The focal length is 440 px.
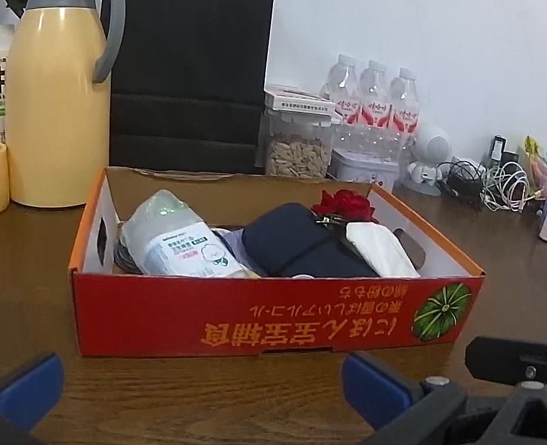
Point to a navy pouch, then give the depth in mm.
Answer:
(301, 243), 392 mm

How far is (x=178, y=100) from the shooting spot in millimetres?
626

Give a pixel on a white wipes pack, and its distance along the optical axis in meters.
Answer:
(184, 249), 0.337 meters

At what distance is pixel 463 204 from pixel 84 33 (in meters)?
0.73

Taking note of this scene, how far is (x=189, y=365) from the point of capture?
0.29m

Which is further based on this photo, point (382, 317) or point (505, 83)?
point (505, 83)

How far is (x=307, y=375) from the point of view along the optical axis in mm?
309

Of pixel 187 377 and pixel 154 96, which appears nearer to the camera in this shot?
pixel 187 377

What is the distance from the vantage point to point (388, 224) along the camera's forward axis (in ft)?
1.65

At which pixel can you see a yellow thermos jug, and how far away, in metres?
(61,90), 0.445 metres

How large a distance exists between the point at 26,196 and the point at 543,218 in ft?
2.82

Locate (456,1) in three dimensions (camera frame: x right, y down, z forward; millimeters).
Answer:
(387, -445, 756)

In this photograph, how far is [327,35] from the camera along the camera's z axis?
0.74m

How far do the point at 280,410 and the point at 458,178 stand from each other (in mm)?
710

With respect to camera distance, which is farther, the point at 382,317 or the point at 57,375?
the point at 382,317

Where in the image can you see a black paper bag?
(190, 67)

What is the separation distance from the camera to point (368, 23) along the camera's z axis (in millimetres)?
744

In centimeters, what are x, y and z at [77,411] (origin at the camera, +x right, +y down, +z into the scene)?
(-11.9, 11.7, 23.3)

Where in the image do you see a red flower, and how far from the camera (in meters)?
[345, 205], 0.390 meters

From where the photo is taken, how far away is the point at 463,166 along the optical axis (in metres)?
0.83

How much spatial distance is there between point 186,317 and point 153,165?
421 millimetres

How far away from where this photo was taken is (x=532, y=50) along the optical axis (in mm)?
834

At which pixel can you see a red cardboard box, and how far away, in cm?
(266, 325), 30.1 cm
